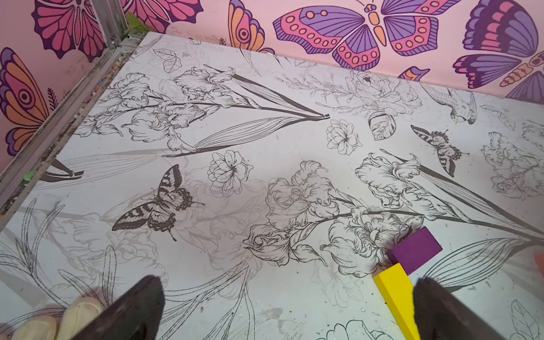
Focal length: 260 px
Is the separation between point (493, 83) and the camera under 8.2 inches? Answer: no
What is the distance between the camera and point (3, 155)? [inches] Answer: Roughly 13.8 inches.
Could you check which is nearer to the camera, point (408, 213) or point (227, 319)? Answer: That's point (227, 319).
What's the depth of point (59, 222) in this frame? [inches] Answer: Around 11.2 inches.
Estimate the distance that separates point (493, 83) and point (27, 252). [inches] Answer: They're about 30.4 inches apart.
